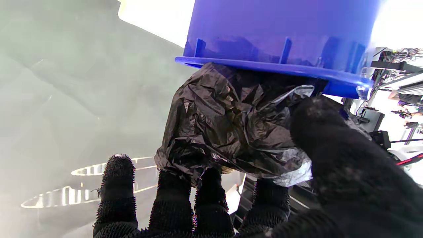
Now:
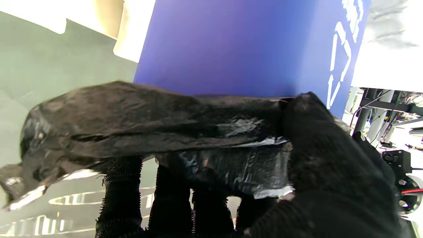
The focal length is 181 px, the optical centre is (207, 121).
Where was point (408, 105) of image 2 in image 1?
[400, 63]
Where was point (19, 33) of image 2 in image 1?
out of view
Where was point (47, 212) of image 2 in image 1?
[71, 183]
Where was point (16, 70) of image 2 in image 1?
[23, 35]
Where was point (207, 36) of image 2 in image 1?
out of view
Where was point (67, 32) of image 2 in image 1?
out of view
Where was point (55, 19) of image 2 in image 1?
out of view
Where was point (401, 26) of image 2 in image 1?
out of view
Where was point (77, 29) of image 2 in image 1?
out of view
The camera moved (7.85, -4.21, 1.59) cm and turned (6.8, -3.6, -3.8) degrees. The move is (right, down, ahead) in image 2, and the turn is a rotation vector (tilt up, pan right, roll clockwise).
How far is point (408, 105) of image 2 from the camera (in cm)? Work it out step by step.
In image 1: (400, 63)
Lens distortion: too large to triangulate
Estimated depth ≈ 76.4 cm
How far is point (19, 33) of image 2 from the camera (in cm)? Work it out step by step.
In image 1: out of view, so can't triangulate
Estimated depth ≈ 37.8 cm
